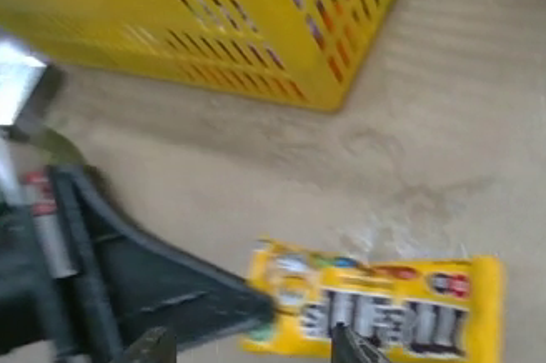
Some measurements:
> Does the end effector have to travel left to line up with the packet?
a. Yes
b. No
b
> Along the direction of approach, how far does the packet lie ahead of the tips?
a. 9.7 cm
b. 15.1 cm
a
